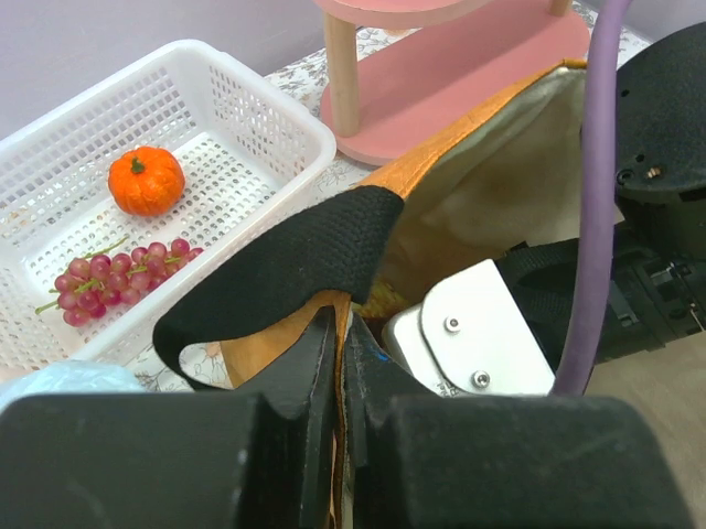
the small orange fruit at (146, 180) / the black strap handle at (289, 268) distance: 38.9 centimeters.
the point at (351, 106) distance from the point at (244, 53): 22.6 centimeters.
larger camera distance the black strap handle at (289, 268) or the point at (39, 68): The point at (39, 68).
